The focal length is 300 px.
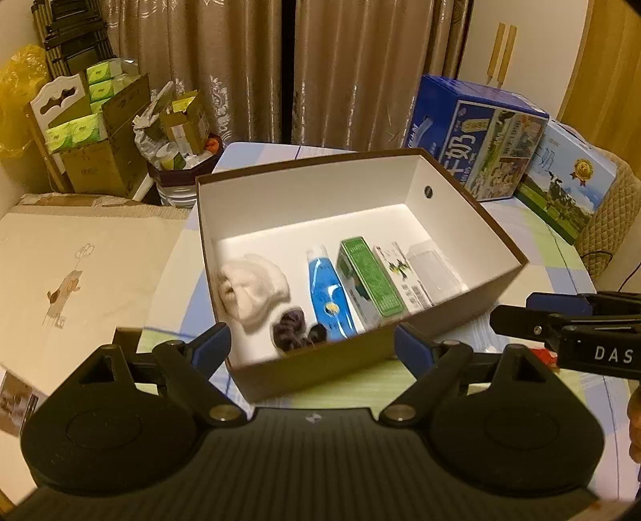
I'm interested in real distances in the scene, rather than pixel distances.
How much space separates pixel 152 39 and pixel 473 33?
1.540m

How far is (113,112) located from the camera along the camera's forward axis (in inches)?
29.97

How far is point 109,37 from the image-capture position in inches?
41.41

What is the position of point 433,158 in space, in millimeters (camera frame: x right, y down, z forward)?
(180, -146, 410)

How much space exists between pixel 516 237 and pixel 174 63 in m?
1.627

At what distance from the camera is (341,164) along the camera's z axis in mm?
400

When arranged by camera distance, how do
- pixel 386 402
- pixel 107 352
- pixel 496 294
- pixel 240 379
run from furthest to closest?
1. pixel 496 294
2. pixel 386 402
3. pixel 240 379
4. pixel 107 352

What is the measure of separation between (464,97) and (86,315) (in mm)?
925

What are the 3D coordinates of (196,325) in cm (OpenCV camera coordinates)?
(-14.3, 8.7, 33.9)

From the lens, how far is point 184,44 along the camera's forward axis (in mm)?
1123

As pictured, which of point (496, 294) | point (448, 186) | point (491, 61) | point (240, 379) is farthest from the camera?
point (491, 61)

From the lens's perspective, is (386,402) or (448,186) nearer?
(386,402)

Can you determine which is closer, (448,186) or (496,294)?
(496,294)

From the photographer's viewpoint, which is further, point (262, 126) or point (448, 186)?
point (262, 126)

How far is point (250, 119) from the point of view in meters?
1.419

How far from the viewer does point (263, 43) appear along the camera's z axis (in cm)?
112.8

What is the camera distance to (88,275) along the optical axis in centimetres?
68.3

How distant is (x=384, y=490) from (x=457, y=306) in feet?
0.893

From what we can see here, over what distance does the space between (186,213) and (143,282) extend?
0.868 ft

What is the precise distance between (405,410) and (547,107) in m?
0.849

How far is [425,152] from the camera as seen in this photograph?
42.2 cm

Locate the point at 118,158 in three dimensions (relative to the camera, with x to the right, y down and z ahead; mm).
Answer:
(-683, -338, 850)

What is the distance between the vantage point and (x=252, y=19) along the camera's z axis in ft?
3.339
